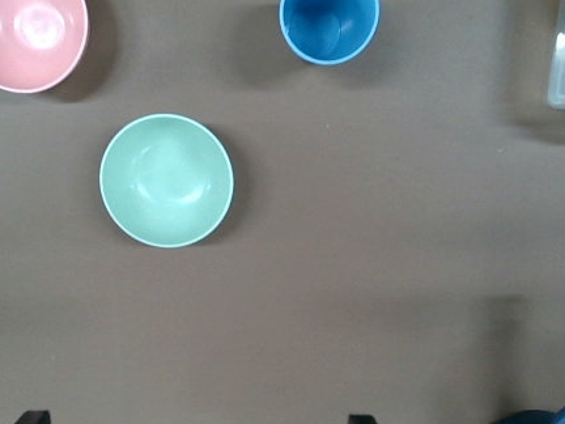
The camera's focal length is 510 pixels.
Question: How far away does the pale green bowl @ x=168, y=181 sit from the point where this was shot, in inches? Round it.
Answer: 22 in

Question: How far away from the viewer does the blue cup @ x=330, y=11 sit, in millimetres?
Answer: 527 mm

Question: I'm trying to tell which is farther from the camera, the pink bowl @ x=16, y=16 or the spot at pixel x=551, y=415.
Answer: the spot at pixel x=551, y=415

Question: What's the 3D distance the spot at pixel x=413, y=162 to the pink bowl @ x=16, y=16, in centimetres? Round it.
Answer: 45 cm

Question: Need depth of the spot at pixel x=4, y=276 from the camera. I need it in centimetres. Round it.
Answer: 56 cm

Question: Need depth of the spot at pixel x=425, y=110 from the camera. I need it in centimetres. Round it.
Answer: 56 cm

